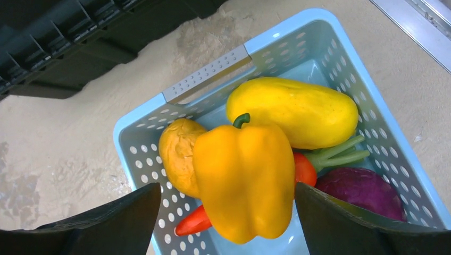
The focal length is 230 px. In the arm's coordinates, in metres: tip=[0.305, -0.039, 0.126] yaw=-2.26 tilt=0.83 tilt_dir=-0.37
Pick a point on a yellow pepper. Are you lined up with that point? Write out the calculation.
Yellow pepper: pixel (244, 180)
Going straight down, the gripper lands at: (227, 186)
Offset right in the picture ~ 0.010 m
Offset up in the picture ~ 0.003 m
Picture right, in the arm's axes = (cos(yaw), sin(yaw)) = (cos(-2.26), sin(-2.26)) = (-0.636, -0.772)
Picture up, in the arm's axes = (-sin(yaw), cos(yaw)) = (0.772, -0.636)
Move = offset right * picture right + offset up * picture up = 0.010 * (-0.636, -0.772) + 0.003 * (0.772, -0.636) = (-0.004, -0.010) m
New position = tip + move = (0.305, -0.039) + (-0.004, -0.010) = (0.301, -0.049) m
Distance to move = sqrt((-0.004)**2 + (-0.010)**2) = 0.011 m
Lined up (within 0.02 m)? 0.011 < 0.02, so yes
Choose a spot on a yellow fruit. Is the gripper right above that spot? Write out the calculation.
Yellow fruit: pixel (295, 111)
Going straight down, the gripper lands at: (227, 186)
Offset right in the picture ~ 0.041 m
Offset up in the picture ~ 0.053 m
Picture right, in the arm's axes = (cos(yaw), sin(yaw)) = (cos(-2.26), sin(-2.26)) = (-0.636, -0.772)
Picture up, in the arm's axes = (-sin(yaw), cos(yaw)) = (0.772, -0.636)
Move = offset right * picture right + offset up * picture up = 0.041 * (-0.636, -0.772) + 0.053 * (0.772, -0.636) = (0.015, -0.065) m
New position = tip + move = (0.305, -0.039) + (0.015, -0.065) = (0.320, -0.104) m
Distance to move = sqrt(0.015**2 + (-0.065)**2) = 0.067 m
Lined up (within 0.02 m)? 0.067 >= 0.02, so no
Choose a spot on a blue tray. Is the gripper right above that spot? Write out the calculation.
Blue tray: pixel (207, 74)
Going straight down, the gripper lands at: (227, 186)
Offset right in the picture ~ -0.025 m
Offset up in the picture ~ 0.083 m
Picture right, in the arm's axes = (cos(yaw), sin(yaw)) = (cos(-2.26), sin(-2.26)) = (-0.636, -0.772)
Picture up, in the arm's axes = (-sin(yaw), cos(yaw)) = (0.772, -0.636)
Move = offset right * picture right + offset up * picture up = -0.025 * (-0.636, -0.772) + 0.083 * (0.772, -0.636) = (0.080, -0.033) m
New position = tip + move = (0.305, -0.039) + (0.080, -0.033) = (0.385, -0.072) m
Distance to move = sqrt(0.080**2 + (-0.033)**2) = 0.087 m
Lined up (within 0.02 m)? 0.087 >= 0.02, so no
